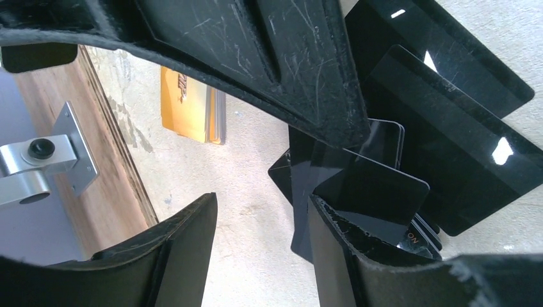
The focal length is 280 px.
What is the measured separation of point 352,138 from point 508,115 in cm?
7.8

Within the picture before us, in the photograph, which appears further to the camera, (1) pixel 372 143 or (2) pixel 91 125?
(2) pixel 91 125

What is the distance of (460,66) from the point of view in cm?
11.9

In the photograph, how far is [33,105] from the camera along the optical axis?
0.41m

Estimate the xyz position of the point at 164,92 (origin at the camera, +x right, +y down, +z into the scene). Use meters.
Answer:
(-0.090, -0.051, 0.220)

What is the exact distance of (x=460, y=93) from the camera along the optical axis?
0.12 meters

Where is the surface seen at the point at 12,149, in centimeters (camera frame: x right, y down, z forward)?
(-29.2, -0.7, 30.2)

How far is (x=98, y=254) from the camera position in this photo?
0.07 meters

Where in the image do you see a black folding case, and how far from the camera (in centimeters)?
(461, 153), 12.5 centimeters

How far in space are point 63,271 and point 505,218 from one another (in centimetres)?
15.8

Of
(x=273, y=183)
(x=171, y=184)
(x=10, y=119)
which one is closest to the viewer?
(x=273, y=183)

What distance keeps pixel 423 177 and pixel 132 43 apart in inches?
5.37

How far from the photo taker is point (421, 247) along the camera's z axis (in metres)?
0.14

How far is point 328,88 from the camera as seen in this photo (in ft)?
0.27

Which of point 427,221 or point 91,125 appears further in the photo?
point 91,125

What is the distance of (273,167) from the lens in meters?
0.18

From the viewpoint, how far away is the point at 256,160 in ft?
0.65

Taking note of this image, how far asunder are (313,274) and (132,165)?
223 millimetres
